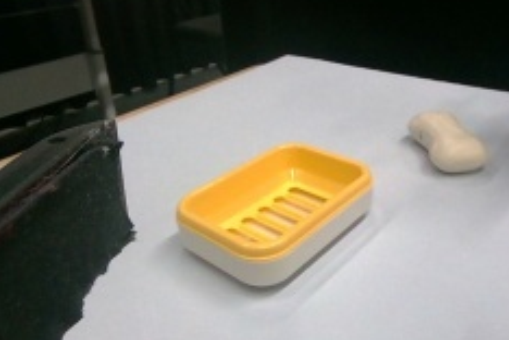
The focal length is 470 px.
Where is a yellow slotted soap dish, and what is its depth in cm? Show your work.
Position in the image: (259, 219)
Edge pixels: (201, 255), (364, 168)
Size in pixels = √((364 − 201)² + (255 − 168)²) = 185 px
Real size ≈ 13.4 cm
Distance = focal length × real size / size in pixels = 470 × 13.4 / 185 = 34.0 cm
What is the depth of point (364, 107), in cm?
57.1
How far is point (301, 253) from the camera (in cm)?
29.4
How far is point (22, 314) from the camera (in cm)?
6.3
